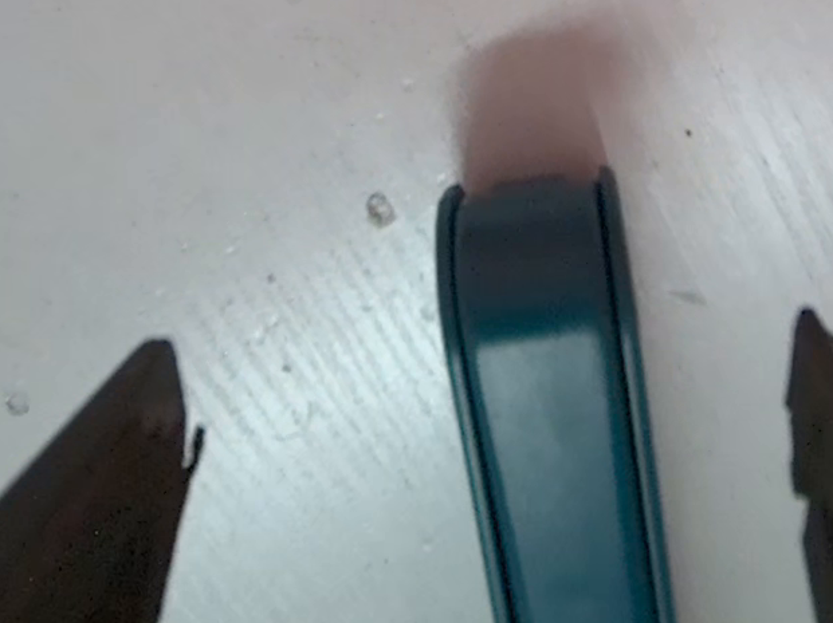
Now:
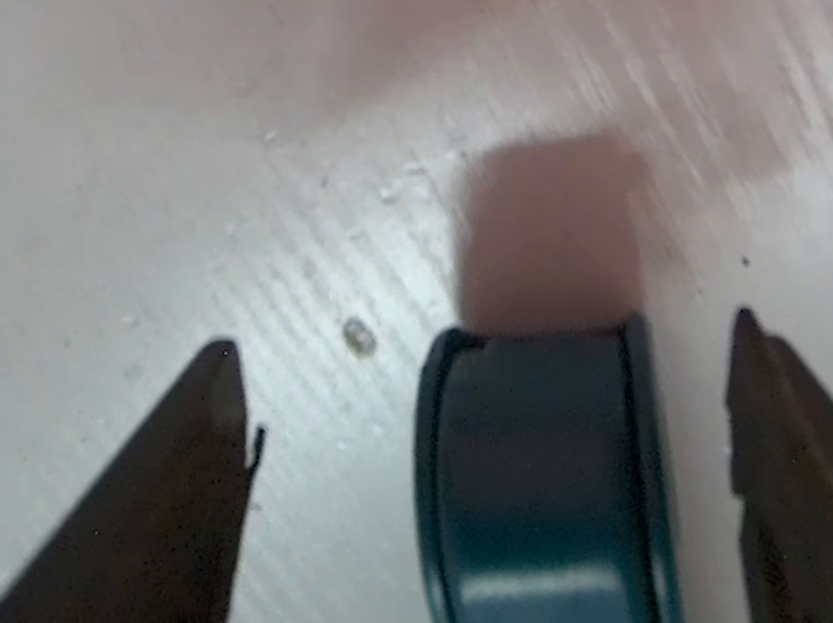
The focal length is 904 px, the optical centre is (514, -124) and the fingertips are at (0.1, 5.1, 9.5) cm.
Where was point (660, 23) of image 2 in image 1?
out of view
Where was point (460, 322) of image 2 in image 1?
[463, 181]
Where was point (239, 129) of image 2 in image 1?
[289, 31]
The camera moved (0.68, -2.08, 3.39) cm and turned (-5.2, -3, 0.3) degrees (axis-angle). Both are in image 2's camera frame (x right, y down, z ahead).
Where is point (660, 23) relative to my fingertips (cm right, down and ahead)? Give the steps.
Same point in image 1: out of view, so can't triangulate
Depth ≈ 11.0 cm
Right of the camera = (x - centre x) * depth / focal length = (660 - 514) * 11.0 / 904 = 1.8 cm
Down from the camera = (y - centre y) * depth / focal length = (23 - (-124)) * 11.0 / 904 = 1.8 cm
Offset = (right, down, depth) - fingertips = (1.8, 1.8, 11.0) - (0.1, 5.1, 9.5) = (1.7, -3.3, 1.5) cm
If I closed now, would that point be between the fingertips? no
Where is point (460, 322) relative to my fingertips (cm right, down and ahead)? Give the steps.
Same point in image 1: (463, 181)
Lens distortion: small
With the camera's turn undone = (463, 181) rotated by (5.2, 3, -0.3) degrees = (512, 92)
Disparity in y = 92 - 322 = -230 px
Pixels from centre = 92 - (-124) = 216 px
Depth = (focal length * move down - pixels from centre * move ahead) / disparity = (904 * (-2.08) - 216 * 3.39) / (-230) = (-1880.32 - 732.24) / (-230) = -2612.56 / (-230) = 11.4 cm
Right of the camera ≈ -0.7 cm
Down from the camera ≈ 5.2 cm
Offset = (right, down, depth) - fingertips = (-0.7, 5.2, 11.4) - (0.1, 5.1, 9.5) = (-0.8, 0.1, 1.9) cm
If I closed now, would that point be between the fingertips? no
